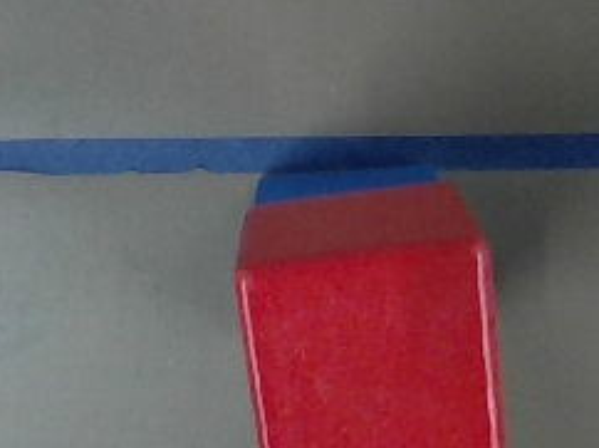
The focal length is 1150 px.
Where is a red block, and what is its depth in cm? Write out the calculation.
Position in the image: (365, 290)
Edges: (246, 349), (492, 320)
Apparent size = √((492 - 246)² + (349 - 320)²) = 248 px
Actual size ≈ 4.9 cm
Distance from the camera = focal length × actual size / apparent size = 1150 × 4.9 / 248 = 22.7 cm
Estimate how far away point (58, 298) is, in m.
0.322
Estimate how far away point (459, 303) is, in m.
0.228
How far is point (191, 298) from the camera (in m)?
0.323
